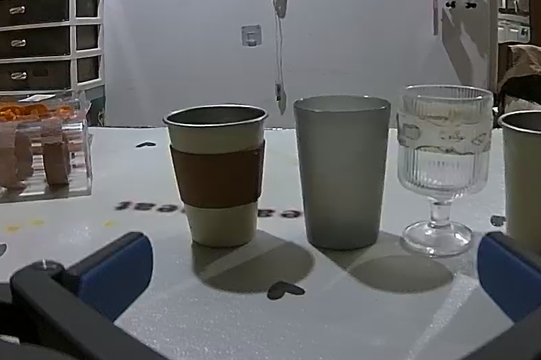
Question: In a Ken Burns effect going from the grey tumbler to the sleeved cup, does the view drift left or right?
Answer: left

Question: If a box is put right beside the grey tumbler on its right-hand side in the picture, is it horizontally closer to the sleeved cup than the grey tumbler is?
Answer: no

